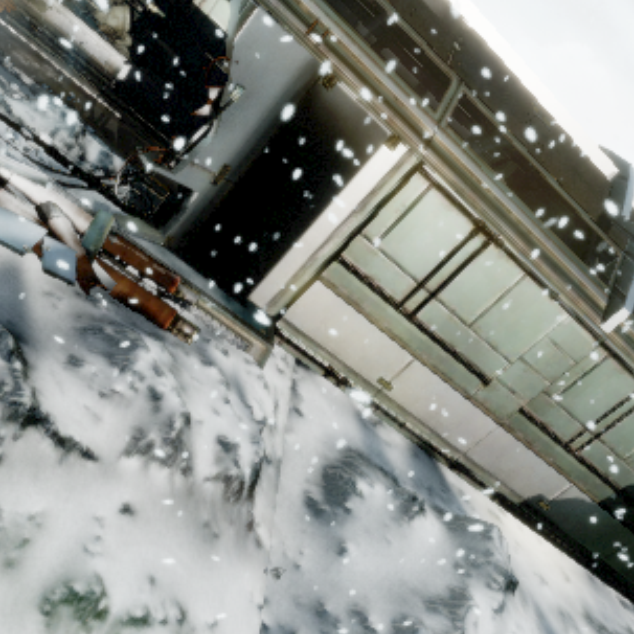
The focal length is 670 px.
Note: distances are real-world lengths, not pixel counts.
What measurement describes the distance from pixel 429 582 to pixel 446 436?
9.94ft

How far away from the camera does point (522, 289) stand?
29.2ft

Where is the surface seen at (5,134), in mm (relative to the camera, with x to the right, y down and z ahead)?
(-3381, -1923, 7349)

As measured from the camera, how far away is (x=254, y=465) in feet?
20.1

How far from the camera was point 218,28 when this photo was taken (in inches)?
595

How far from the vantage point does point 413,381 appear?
31.0ft

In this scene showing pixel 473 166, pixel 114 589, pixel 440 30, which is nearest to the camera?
pixel 114 589

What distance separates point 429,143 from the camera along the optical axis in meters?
8.44

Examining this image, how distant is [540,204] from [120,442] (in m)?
12.7

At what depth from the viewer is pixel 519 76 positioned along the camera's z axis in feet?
35.5

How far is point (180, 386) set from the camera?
6009mm

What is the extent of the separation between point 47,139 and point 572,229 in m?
11.9

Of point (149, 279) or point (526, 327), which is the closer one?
point (149, 279)

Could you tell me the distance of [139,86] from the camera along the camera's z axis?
13571 mm

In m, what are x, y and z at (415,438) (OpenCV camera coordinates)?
(1.44, 1.85, 9.89)

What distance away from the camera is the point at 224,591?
5.63 meters

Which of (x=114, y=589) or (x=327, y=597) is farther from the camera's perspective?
(x=327, y=597)

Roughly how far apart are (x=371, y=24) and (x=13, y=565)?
42.4 feet

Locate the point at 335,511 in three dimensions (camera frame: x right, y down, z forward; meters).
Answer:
(0.20, 2.19, 7.28)

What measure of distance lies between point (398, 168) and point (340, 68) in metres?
1.29

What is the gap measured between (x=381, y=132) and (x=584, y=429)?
5347mm

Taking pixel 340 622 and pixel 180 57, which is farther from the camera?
pixel 180 57

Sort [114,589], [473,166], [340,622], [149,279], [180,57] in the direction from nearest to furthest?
[114,589] < [340,622] < [149,279] < [473,166] < [180,57]
